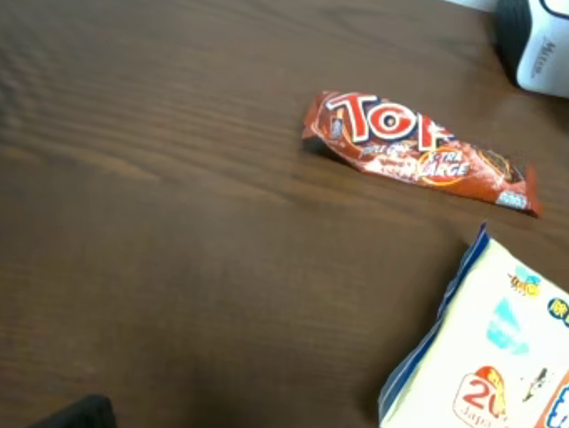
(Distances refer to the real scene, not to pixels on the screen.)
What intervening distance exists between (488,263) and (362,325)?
0.069 meters

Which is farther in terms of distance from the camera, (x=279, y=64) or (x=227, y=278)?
(x=279, y=64)

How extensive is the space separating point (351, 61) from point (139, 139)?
7.57 inches

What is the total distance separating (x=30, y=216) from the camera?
0.911 ft

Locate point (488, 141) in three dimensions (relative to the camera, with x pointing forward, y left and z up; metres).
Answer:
(0.401, -0.156, 0.056)

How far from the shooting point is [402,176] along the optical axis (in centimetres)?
34.1

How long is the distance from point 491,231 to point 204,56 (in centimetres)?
23.4

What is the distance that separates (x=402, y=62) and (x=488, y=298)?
0.282m

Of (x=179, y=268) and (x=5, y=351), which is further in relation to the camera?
(x=179, y=268)

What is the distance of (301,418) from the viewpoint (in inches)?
8.94

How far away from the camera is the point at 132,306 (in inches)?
9.93

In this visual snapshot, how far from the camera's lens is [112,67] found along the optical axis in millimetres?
371

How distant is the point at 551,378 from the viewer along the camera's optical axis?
0.704 ft

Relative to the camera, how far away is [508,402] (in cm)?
21.1

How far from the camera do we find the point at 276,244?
11.46 inches

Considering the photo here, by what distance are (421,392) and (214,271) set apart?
0.380ft

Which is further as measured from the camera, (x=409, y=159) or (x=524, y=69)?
(x=524, y=69)

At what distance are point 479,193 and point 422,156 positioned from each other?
0.046 metres

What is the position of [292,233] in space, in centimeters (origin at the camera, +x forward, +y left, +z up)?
(29.9, -0.6, -1.1)

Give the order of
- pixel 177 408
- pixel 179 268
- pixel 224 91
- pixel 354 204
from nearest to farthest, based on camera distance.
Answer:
pixel 177 408 → pixel 179 268 → pixel 354 204 → pixel 224 91

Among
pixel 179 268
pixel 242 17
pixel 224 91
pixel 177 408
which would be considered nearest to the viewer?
pixel 177 408

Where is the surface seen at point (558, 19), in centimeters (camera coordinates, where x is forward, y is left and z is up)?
(42.2, -22.5, 16.2)

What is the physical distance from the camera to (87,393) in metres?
0.222
